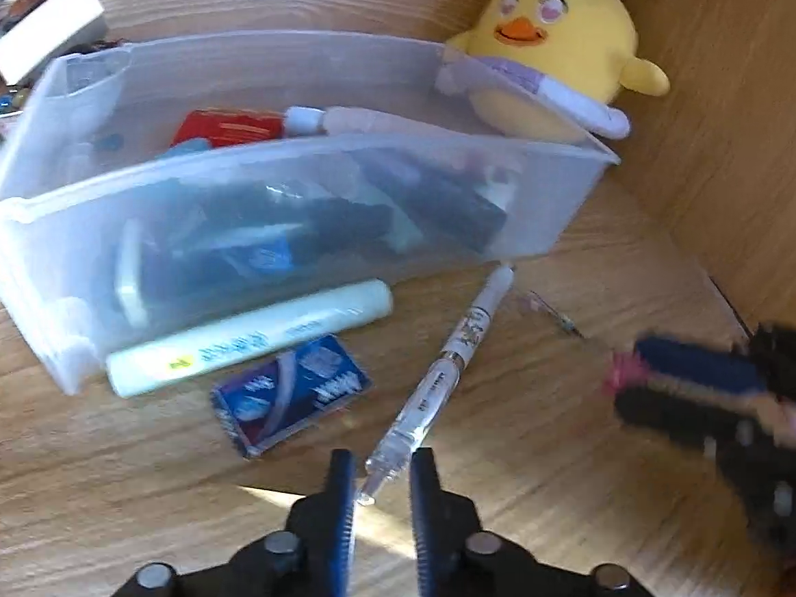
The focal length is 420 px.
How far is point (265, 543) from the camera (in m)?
0.077
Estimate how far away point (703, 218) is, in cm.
28.0
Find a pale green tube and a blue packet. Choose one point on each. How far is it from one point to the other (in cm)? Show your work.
Pale green tube: at (247, 339), depth: about 13.7 cm
Blue packet: at (291, 393), depth: about 13.5 cm
Difference in the image plane: about 2.4 cm
Depth difference = 13.7 - 13.5 = 0.2 cm
Distance = sqrt(difference in the image plane^2 + depth difference^2) = sqrt(2.4^2 + 0.2^2) = 2.4 cm
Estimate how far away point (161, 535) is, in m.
0.105
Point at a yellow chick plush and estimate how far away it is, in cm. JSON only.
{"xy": [563, 57], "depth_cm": 23.7}
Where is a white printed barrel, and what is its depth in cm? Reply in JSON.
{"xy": [453, 358], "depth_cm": 15.6}
